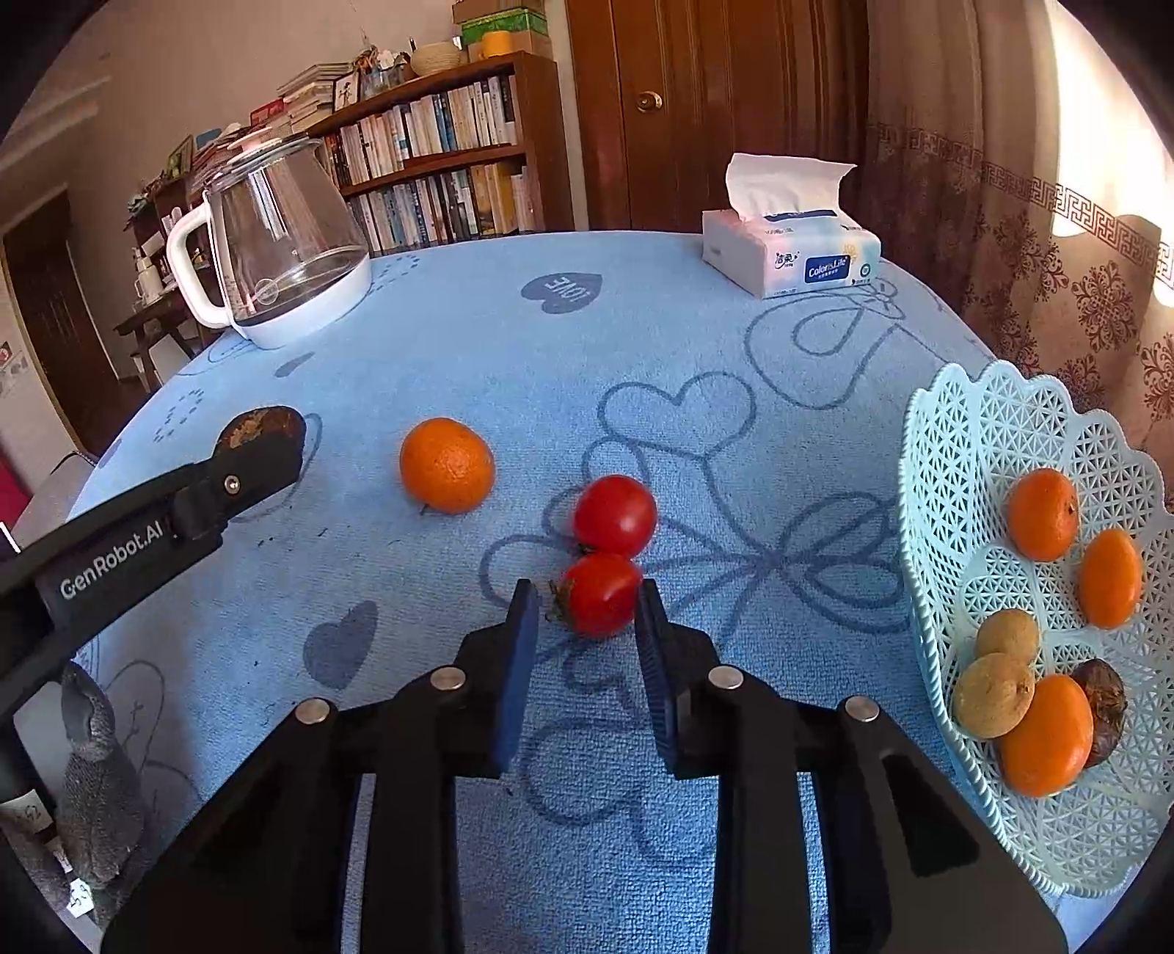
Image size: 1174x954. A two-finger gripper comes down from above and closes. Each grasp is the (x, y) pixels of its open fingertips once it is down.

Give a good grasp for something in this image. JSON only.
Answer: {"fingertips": [[423, 556], [475, 424]]}

